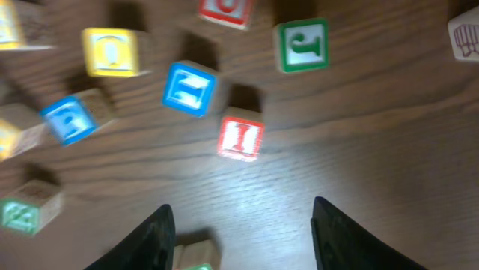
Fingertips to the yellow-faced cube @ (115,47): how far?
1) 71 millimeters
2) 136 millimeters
2) 136 millimeters
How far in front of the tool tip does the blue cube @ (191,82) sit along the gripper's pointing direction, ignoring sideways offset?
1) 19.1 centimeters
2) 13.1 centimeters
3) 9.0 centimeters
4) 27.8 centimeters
3) 9.0 centimeters
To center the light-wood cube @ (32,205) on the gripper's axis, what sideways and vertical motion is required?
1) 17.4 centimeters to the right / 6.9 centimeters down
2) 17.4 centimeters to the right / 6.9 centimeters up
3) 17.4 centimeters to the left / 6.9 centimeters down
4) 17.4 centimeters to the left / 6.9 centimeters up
3) 17.4 centimeters to the left / 6.9 centimeters down
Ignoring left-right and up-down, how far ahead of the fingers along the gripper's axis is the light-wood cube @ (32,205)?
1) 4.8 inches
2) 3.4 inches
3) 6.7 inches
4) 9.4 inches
2) 3.4 inches
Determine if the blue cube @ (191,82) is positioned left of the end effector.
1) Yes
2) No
1) Yes
